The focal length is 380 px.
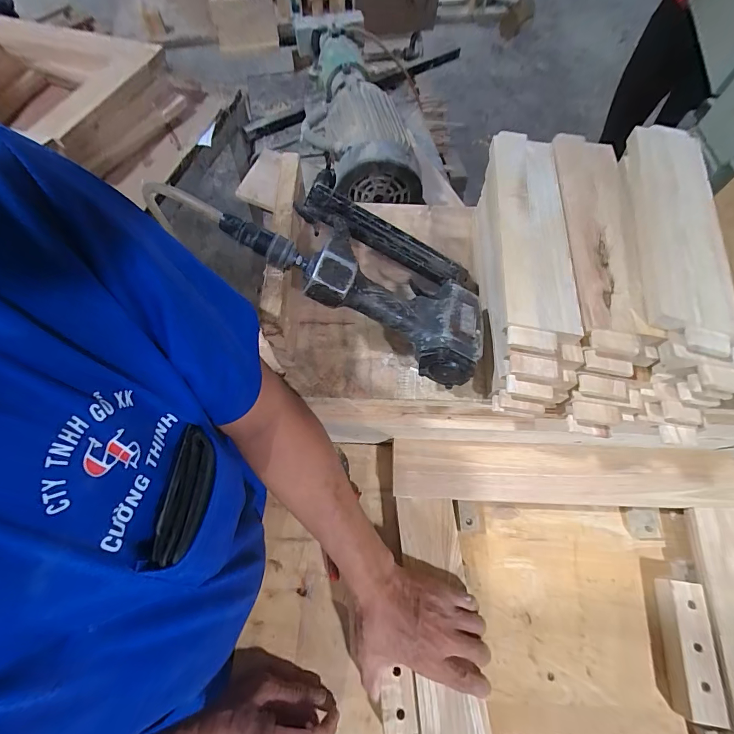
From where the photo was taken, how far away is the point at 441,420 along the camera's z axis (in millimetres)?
473

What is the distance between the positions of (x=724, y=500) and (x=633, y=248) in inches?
14.11

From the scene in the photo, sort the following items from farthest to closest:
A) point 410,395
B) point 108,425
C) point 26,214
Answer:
point 410,395 > point 108,425 > point 26,214

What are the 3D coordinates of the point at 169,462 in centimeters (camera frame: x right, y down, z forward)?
(-12.6, 6.1, 24.2)

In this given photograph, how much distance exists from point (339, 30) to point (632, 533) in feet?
3.643

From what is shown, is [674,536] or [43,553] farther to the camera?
[674,536]

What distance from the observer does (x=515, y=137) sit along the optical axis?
1.538 feet

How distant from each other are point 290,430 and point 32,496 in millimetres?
208

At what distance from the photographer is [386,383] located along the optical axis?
17.21 inches

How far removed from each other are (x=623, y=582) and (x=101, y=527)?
582 millimetres

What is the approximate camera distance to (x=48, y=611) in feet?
0.580

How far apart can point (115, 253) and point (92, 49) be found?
1.058 meters

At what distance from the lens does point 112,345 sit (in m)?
0.194

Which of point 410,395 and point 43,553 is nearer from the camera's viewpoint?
point 43,553

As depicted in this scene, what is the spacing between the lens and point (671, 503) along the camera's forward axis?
49.6 centimetres

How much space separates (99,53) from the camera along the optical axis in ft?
2.816

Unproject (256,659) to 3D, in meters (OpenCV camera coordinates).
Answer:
(-0.130, 0.345, 0.448)

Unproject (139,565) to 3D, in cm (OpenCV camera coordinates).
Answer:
(-12.6, 10.9, 21.0)

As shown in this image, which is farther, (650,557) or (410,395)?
(650,557)

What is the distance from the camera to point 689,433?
15.98 inches

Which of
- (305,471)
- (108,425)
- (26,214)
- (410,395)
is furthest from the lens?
(410,395)

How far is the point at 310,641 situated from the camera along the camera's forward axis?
459mm

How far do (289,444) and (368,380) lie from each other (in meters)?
0.125
